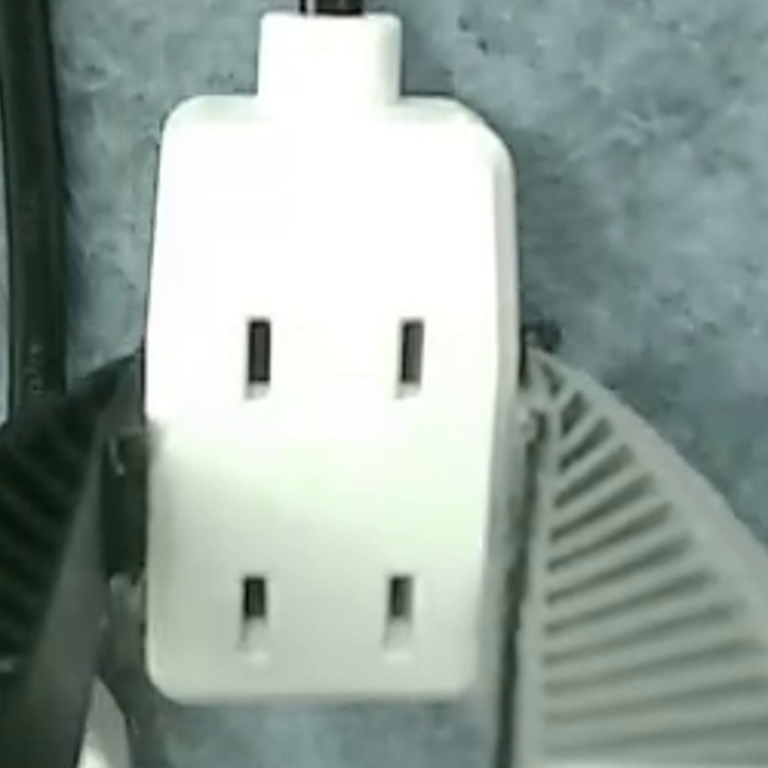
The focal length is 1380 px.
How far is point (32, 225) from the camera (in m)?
0.126
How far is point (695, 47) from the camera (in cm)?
11.8
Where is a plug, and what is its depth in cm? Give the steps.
Location: (333, 324)
Opposite edges: (331, 16), (331, 698)
Size in pixels = 698 - 16 = 682 px
Physical size ~ 5.7 cm
Depth = focal length * physical size / size in pixels = 1380 * 5.7 / 682 = 11.5 cm
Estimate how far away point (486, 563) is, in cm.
11.5
